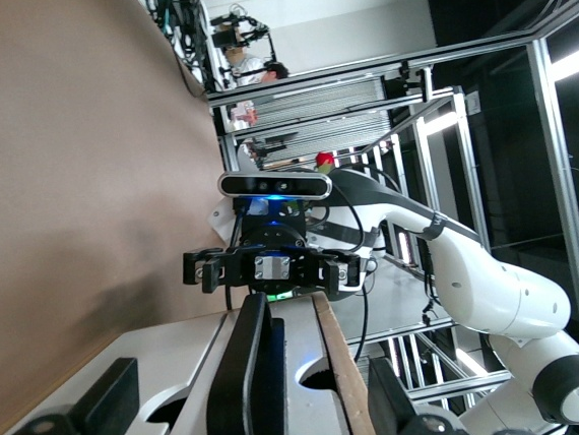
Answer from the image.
What depth would a depth sensor at the camera report for point (450, 56)? I need it in centimeters.
135.4 cm
From point (230, 98), how far is point (76, 56)? I need it in centimeters.
96.4 cm
Estimate the distance between the camera and point (230, 98). I need it in centimeters.
135.9 cm
Which one is less deep in the scene, point (76, 56) or point (205, 364)?
point (205, 364)
How much distance separates the camera from point (477, 50)? I need it in centimeters.
135.8 cm
Can you measure point (205, 364) to point (77, 15)? I need it in centimeters.
43.0 cm
Is point (58, 94) at less than 60 cm from the camera? (yes/no)
yes
